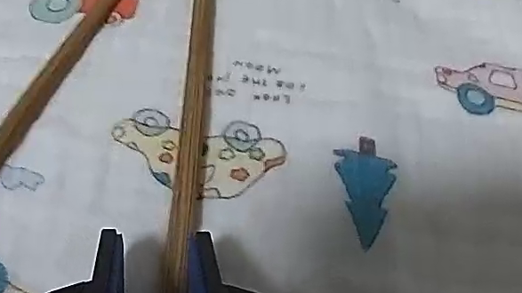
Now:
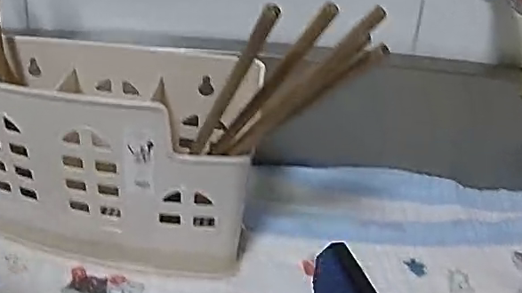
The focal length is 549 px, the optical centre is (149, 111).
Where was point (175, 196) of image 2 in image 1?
out of view
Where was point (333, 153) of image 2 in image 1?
out of view
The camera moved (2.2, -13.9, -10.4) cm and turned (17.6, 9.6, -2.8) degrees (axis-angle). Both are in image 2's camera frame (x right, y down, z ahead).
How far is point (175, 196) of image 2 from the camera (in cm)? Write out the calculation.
In image 1: out of view, so can't triangulate
Depth by eye ≈ 34.2 cm
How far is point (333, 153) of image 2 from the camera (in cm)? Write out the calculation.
In image 1: out of view, so can't triangulate
Depth by eye ≈ 45.7 cm
